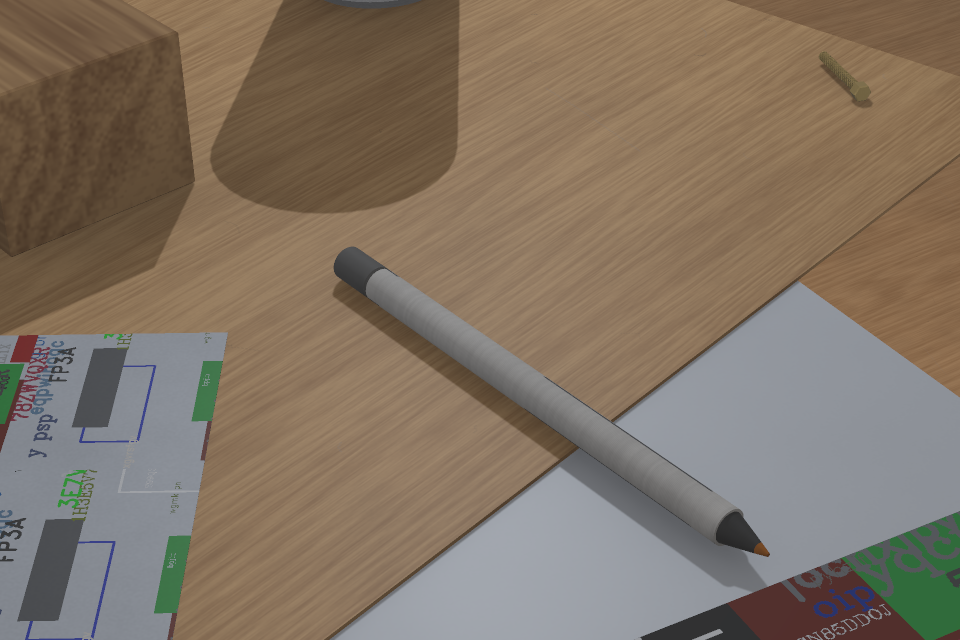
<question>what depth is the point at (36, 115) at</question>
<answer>0.454 m.</answer>
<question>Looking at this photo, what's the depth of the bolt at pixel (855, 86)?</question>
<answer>0.527 m.</answer>
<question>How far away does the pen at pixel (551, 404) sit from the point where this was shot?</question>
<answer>0.402 m.</answer>
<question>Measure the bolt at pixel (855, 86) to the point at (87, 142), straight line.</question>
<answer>0.212 m.</answer>
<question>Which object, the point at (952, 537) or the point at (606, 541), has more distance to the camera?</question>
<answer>The point at (606, 541).</answer>
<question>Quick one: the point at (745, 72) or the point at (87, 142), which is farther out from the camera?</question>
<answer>The point at (745, 72).</answer>
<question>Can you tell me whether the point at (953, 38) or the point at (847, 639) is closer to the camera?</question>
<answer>The point at (847, 639).</answer>
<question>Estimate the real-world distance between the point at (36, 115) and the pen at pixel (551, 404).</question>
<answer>0.149 m.</answer>
